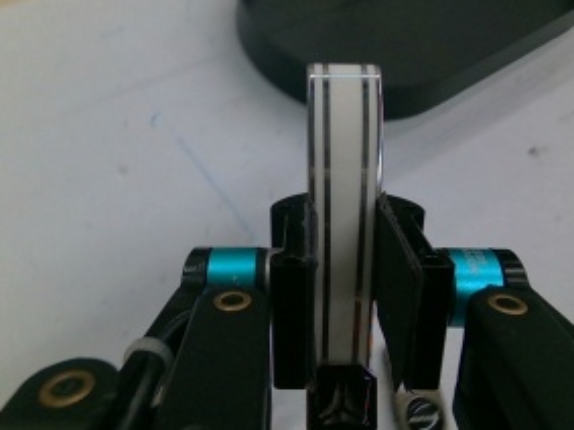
A string stretched from the point at column 209, row 80 to the point at column 57, row 428 would measure 22cm.
Between the point at column 431, row 21 and the point at column 57, row 428, the one lying at greater depth is the point at column 431, row 21.
Of the point at column 45, row 191 and the point at column 499, row 59, the shallower in depth is the point at column 45, row 191.
From the point at column 17, row 118 to the point at column 299, row 173 it is 14cm.
Going straight from the point at column 45, row 191 to the point at column 499, row 59 covers 27cm.
The point at column 299, row 173 lies at roughly 23cm from the camera.
The camera is separated from the point at column 209, row 80 by 25cm.
